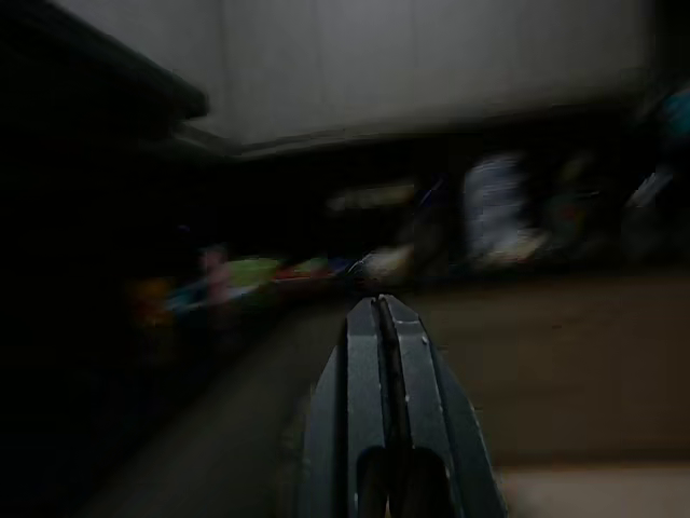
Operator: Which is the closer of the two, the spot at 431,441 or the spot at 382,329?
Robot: the spot at 431,441
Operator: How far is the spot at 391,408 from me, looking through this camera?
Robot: 7.4 centimetres
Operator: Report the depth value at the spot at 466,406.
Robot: 7.5 centimetres
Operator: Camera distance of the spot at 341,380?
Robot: 8.0 centimetres
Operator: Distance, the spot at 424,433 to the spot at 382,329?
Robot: 2.5 centimetres
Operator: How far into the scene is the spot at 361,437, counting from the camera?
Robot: 7.0 centimetres
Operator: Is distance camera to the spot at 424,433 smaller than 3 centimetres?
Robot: no
